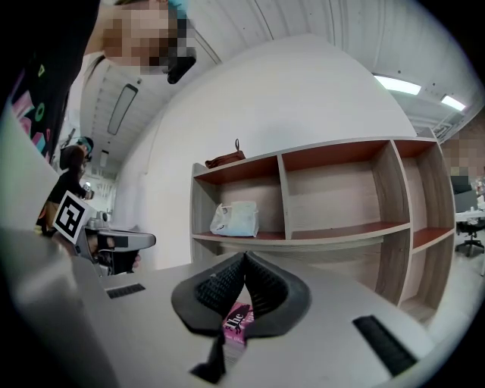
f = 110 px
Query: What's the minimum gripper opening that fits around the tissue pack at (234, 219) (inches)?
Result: 3.8 in.
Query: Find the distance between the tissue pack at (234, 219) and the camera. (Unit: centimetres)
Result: 30.9 cm.
